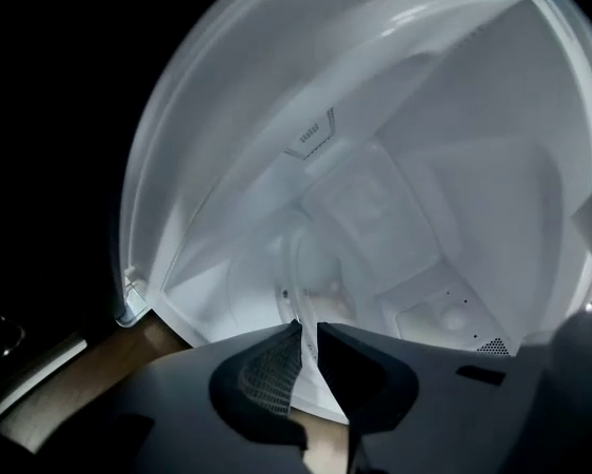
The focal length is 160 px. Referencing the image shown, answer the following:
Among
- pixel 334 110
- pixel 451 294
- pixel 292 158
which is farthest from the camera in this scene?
pixel 451 294

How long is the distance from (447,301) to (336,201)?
0.862ft

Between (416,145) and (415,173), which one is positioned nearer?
(416,145)

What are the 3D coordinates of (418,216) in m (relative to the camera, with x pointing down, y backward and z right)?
(-0.040, -0.240, 0.220)

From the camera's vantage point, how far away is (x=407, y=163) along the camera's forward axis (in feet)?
0.66

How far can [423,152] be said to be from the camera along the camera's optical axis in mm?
162

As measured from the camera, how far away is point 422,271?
0.883 feet

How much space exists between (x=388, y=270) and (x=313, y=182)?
0.23 meters

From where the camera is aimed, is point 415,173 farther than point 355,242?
No

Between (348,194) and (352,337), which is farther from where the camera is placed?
(348,194)

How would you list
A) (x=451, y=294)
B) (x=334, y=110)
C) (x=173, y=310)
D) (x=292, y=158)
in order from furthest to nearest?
(x=451, y=294)
(x=292, y=158)
(x=334, y=110)
(x=173, y=310)

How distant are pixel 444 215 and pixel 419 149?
11.1 cm

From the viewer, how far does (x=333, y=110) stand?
0.11 meters

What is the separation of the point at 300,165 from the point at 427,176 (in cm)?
18.3

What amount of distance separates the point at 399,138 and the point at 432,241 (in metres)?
0.20

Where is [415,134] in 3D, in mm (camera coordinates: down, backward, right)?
(-135, -154, 150)

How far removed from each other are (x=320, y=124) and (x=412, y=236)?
0.856 feet

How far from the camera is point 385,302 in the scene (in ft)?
0.95

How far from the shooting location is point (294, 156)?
0.15m

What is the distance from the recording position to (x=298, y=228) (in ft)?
0.77

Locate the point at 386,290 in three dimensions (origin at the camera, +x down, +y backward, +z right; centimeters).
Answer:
(11.7, -31.0, 19.9)

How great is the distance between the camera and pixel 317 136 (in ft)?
0.49

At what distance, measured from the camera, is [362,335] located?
0.244ft
